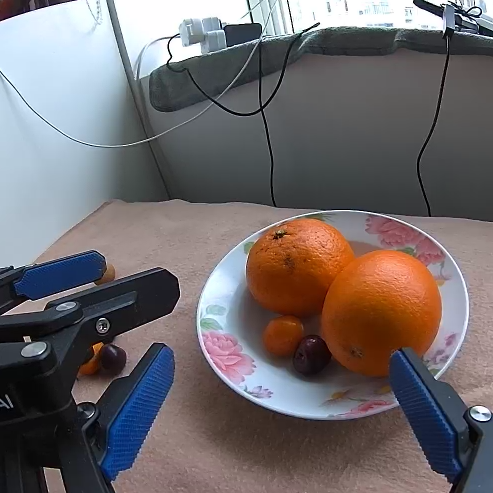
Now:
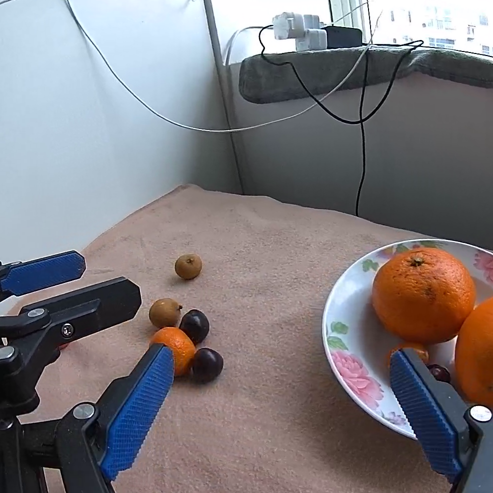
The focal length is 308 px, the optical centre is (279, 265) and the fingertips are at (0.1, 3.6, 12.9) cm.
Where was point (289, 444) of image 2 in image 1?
[179, 426]
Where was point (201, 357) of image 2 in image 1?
[105, 354]
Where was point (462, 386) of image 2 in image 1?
[334, 356]
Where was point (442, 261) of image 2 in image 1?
[307, 230]
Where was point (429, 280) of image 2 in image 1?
[288, 250]
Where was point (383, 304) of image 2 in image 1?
[251, 281]
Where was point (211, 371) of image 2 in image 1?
[116, 366]
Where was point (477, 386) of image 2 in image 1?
[341, 352]
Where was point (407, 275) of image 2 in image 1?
[268, 249]
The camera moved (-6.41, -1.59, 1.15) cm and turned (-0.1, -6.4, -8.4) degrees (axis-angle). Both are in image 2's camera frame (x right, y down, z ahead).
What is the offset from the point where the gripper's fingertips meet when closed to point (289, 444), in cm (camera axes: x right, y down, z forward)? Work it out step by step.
Same point in image 1: (179, 426)
Lens distortion: too large to triangulate
Estimated depth: about 16.3 cm
Right of the camera: about 0.6 cm
Down from the camera: about 10.8 cm
From the fingertips = (right, down, depth) - fingertips = (0.6, 10.8, 16.3) - (0.1, 3.6, 12.9) = (0.5, 7.2, 3.4) cm
Is that point where the fingertips would close? no
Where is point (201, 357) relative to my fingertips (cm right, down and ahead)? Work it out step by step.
Same point in image 1: (105, 354)
Lens distortion: too large to triangulate
Estimated depth: about 20.2 cm
Right of the camera: about -5.5 cm
Down from the camera: about 6.4 cm
From the fingertips = (right, down, depth) - fingertips = (-5.5, 6.4, 20.2) - (0.1, 3.6, 12.9) = (-5.6, 2.8, 7.3) cm
Is that point where the fingertips would close? no
